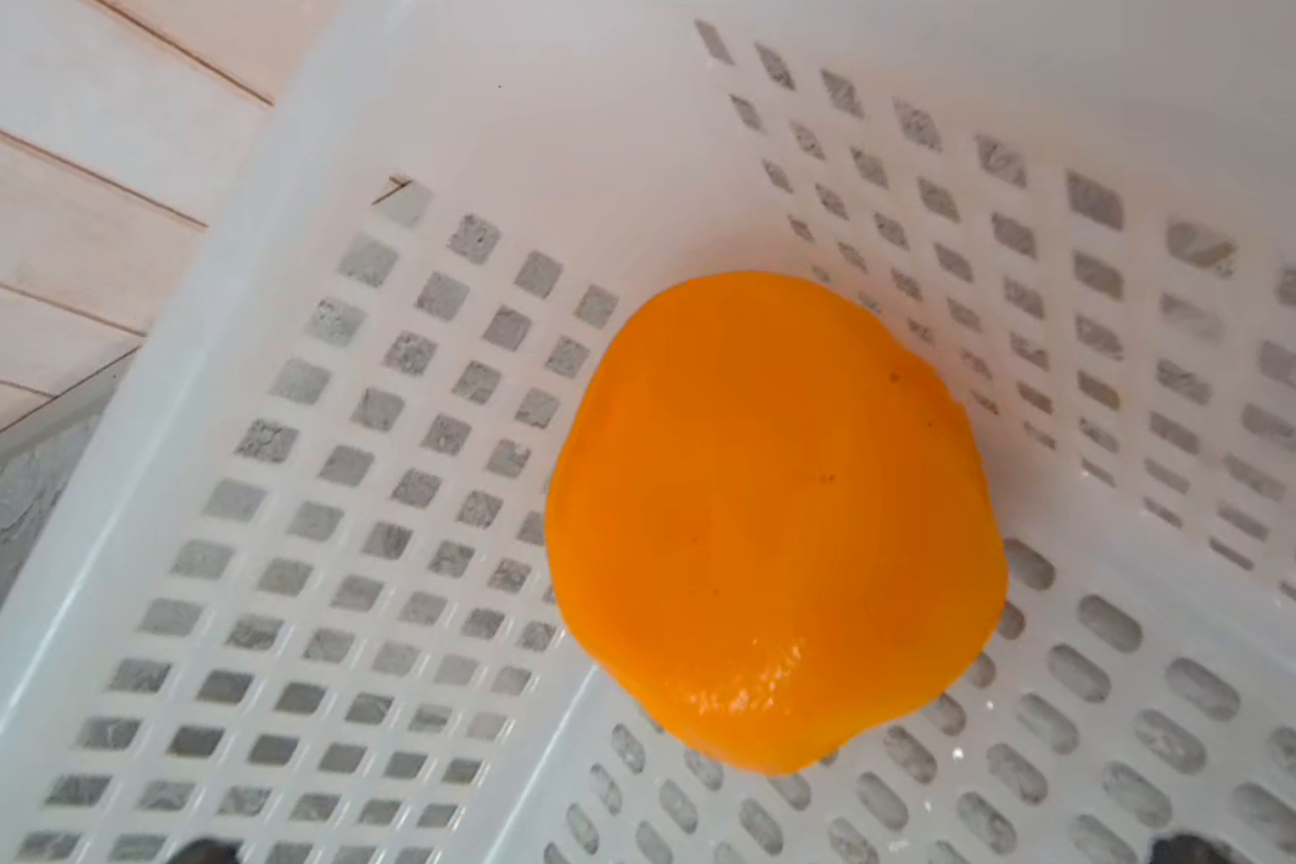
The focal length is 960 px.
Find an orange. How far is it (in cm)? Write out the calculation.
Pixel: (774, 528)
Endpoints: (604, 354), (941, 691)
Size in pixels = √((941 − 604)² + (691 − 354)²) = 477 px
Physical size ≈ 7.2 cm
Distance from the camera = focal length × physical size / size in pixels = 960 × 7.2 / 477 = 14.5 cm
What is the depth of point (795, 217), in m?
0.16
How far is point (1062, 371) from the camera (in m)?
0.13
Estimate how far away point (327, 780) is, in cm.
18.0
